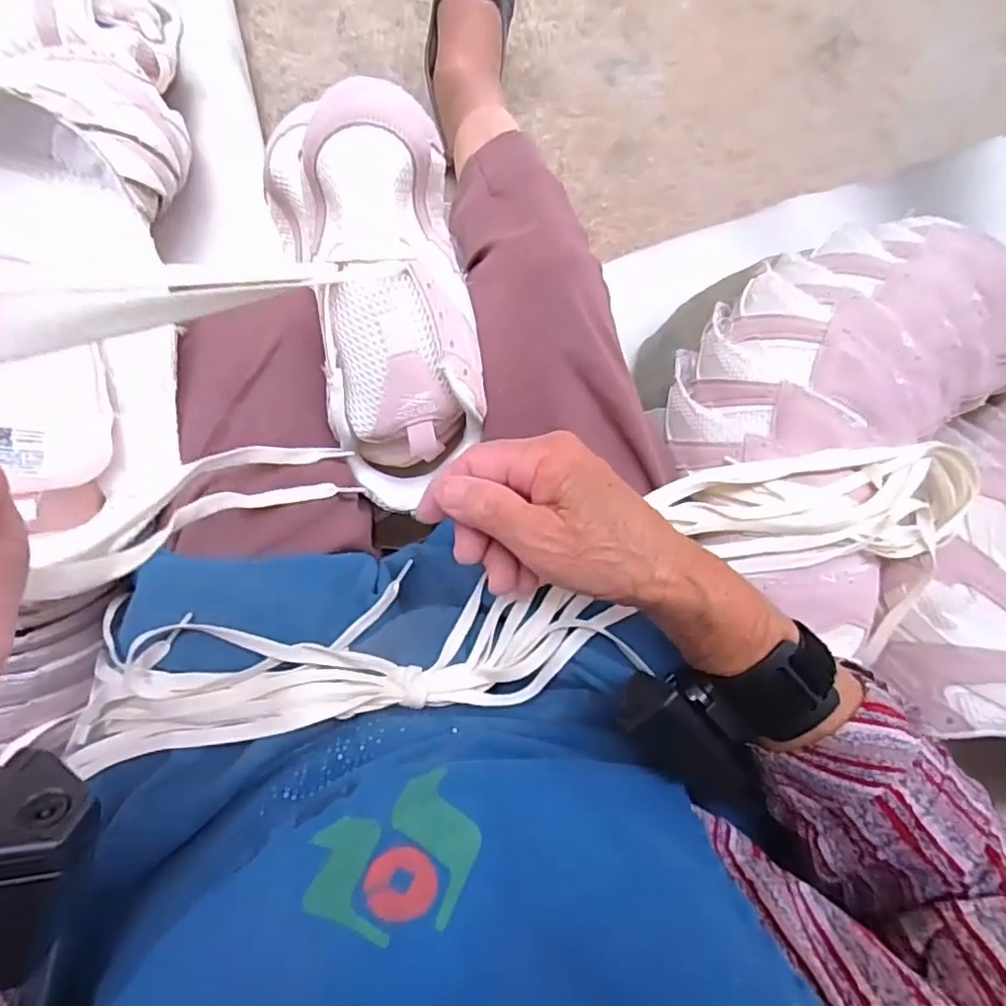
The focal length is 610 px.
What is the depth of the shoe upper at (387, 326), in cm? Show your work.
Edges: (306, 103), (415, 508)
Actual size ≈ 23.5 cm
Apparent size = √((415 - 306)² + (508 - 103)²) = 419 px
Depth = focal length × actual size / apparent size = 610 × 23.5 / 419 = 34.2 cm
